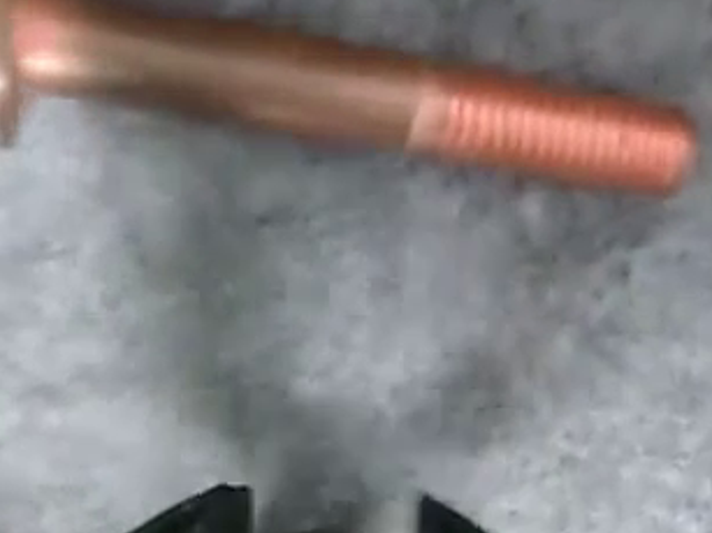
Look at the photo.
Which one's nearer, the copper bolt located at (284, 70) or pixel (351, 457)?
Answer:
copper bolt located at (284, 70)
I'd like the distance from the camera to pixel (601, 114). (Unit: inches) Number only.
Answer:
4.1
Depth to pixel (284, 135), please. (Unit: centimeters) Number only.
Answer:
10.8
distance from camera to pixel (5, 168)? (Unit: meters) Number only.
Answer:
0.107
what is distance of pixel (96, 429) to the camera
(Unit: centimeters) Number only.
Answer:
12.3
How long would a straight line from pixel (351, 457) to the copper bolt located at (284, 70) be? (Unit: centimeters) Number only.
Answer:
5.2
